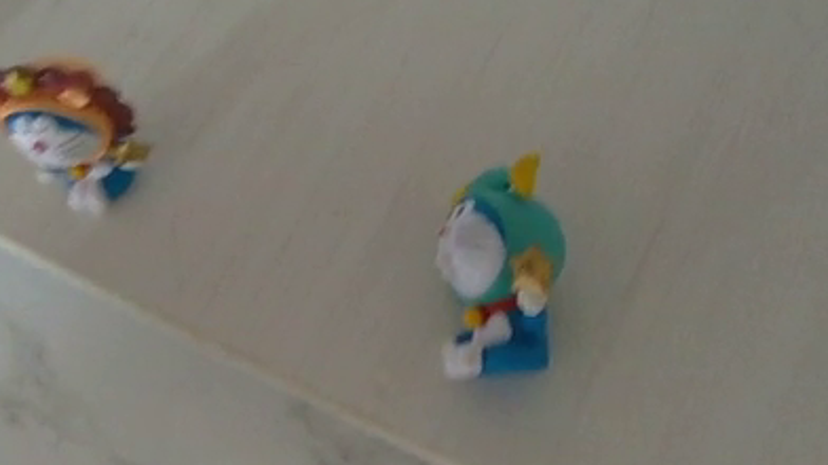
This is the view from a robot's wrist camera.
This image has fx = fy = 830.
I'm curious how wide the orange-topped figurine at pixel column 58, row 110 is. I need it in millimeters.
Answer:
27
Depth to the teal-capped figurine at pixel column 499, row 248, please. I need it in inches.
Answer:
7.0
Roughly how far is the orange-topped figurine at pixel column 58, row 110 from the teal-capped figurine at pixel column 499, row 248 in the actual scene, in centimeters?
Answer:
11.1
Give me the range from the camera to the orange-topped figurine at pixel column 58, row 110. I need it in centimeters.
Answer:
20.3
